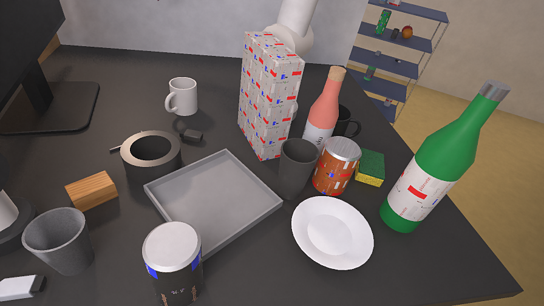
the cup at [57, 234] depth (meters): 0.386
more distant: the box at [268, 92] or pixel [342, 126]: pixel [342, 126]
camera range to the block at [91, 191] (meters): 0.454
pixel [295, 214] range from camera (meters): 0.502
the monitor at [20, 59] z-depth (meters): 0.521
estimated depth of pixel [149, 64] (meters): 0.887
